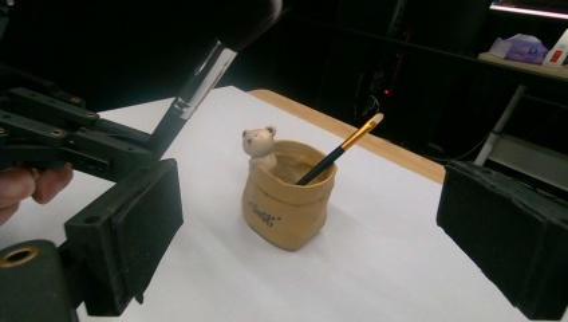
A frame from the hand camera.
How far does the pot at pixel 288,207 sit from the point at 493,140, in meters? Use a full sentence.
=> The real-world distance between the point at 493,140 and the pot at pixel 288,207 is approximately 1.532 m.
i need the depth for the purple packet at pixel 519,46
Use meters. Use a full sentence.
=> The depth at the purple packet at pixel 519,46 is 0.951 m.
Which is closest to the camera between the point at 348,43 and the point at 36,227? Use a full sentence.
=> Between the point at 36,227 and the point at 348,43, the nearer to the camera turns out to be the point at 36,227.
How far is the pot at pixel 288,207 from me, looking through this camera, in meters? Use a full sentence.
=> The camera is separated from the pot at pixel 288,207 by 0.242 m.
